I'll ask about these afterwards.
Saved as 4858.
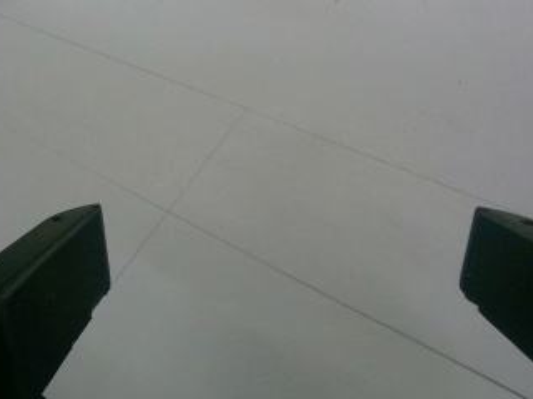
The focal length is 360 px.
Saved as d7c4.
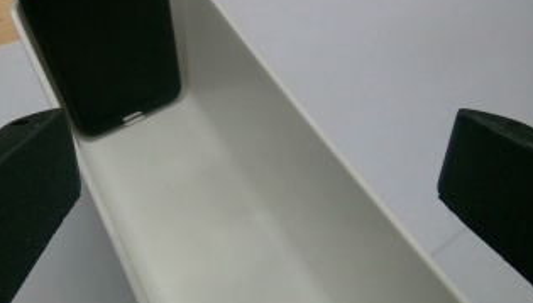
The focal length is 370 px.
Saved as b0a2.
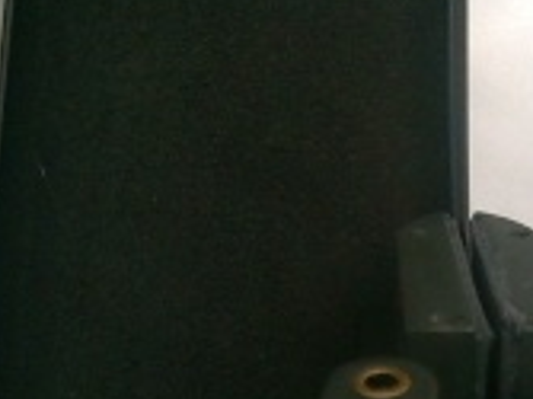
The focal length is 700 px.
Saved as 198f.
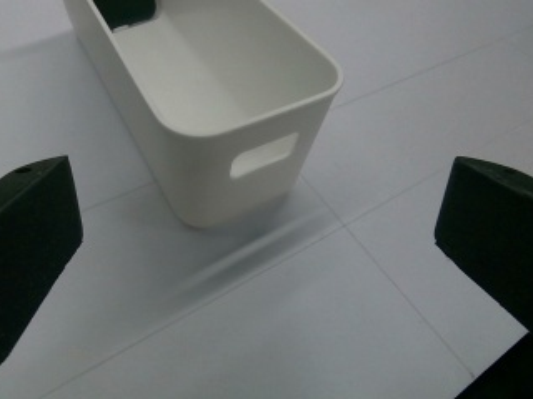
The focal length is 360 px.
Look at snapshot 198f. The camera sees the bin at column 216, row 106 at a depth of 0.291m.
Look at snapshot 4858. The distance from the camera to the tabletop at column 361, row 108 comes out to 0.251m.
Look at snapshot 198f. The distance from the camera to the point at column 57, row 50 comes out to 0.309m.
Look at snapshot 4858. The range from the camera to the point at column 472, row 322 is 0.181m.
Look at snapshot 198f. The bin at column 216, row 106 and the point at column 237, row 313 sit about 0.166m from each other.
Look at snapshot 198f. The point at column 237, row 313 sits 0.203m from the camera.
